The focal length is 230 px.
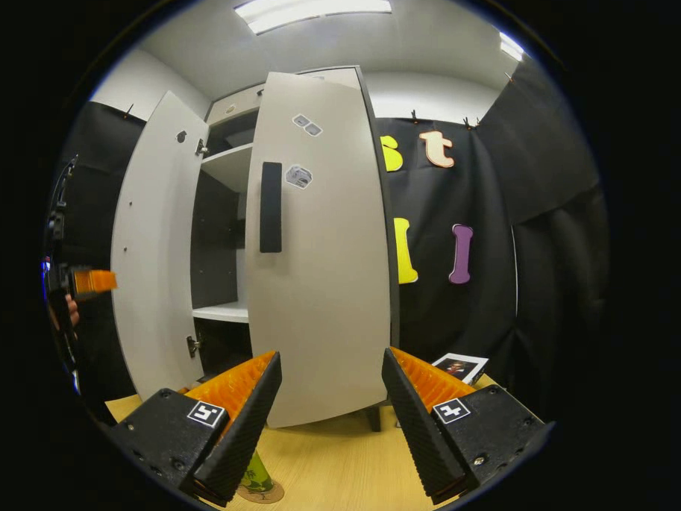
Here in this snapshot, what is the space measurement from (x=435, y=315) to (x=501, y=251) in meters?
0.476

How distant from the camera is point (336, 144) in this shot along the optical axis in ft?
1.226

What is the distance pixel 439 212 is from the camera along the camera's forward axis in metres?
0.834

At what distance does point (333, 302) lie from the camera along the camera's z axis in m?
0.341

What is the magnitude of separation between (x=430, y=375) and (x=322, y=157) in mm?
377

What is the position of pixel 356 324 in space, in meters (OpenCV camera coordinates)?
(0.028, 0.127, 0.357)

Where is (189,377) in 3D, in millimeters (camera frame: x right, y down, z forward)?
(-361, 322, 363)

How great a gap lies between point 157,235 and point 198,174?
242 mm

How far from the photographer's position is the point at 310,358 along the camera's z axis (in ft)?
1.019

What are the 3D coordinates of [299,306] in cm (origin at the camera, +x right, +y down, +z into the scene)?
(-5.8, 8.3, 31.2)

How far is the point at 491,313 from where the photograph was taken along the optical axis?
823 millimetres

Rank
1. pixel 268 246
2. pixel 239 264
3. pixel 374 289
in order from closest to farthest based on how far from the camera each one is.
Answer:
1. pixel 268 246
2. pixel 374 289
3. pixel 239 264

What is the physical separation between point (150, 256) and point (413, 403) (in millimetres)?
507

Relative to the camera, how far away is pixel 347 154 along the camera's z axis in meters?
0.384

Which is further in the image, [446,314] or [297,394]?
[446,314]

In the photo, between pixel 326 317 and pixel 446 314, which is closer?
pixel 326 317

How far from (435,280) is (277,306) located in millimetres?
708

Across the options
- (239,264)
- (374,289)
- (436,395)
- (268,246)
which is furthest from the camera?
(239,264)

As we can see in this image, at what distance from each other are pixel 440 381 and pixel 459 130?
4.226 ft

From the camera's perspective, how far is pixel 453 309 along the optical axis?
2.713ft

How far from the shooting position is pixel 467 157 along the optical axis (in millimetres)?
846

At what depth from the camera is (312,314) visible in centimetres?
32.1

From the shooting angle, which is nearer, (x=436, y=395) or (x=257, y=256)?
(x=436, y=395)
